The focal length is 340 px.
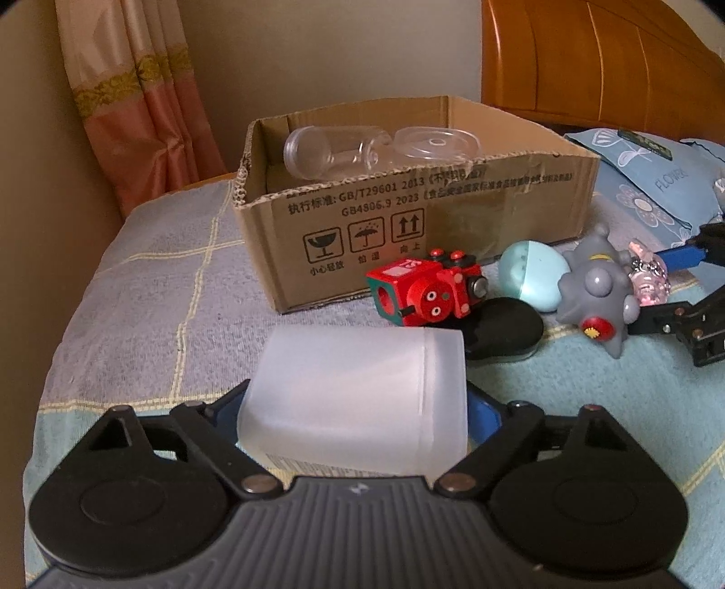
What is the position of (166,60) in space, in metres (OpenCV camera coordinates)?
(-0.361, -0.458, 0.434)

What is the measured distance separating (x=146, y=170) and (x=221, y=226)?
398 mm

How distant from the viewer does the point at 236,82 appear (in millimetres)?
689

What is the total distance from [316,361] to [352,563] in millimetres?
89

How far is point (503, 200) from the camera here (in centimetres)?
19.0

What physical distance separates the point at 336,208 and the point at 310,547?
0.492ft

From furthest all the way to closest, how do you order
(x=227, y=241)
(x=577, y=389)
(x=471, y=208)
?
1. (x=227, y=241)
2. (x=471, y=208)
3. (x=577, y=389)

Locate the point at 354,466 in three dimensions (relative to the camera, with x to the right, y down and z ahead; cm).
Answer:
(-0.1, 5.5, 10.5)

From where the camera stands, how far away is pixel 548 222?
0.696 feet

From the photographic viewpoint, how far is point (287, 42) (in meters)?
0.64

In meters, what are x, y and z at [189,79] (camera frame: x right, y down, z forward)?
(-0.345, -0.456, 0.511)

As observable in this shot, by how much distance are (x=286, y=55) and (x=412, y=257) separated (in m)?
0.79

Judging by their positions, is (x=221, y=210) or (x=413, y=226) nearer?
(x=413, y=226)

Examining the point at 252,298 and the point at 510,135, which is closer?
the point at 252,298

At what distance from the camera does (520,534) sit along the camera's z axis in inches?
1.69

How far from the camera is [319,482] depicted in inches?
2.33

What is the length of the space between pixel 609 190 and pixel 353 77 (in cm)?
67.4

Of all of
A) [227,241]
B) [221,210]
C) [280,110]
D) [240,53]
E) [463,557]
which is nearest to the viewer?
[463,557]

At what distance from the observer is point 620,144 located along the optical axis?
550 millimetres

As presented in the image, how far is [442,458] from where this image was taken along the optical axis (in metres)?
0.10

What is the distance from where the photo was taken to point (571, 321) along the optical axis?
6.31 inches

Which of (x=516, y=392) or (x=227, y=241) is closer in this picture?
(x=516, y=392)

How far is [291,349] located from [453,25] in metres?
0.97
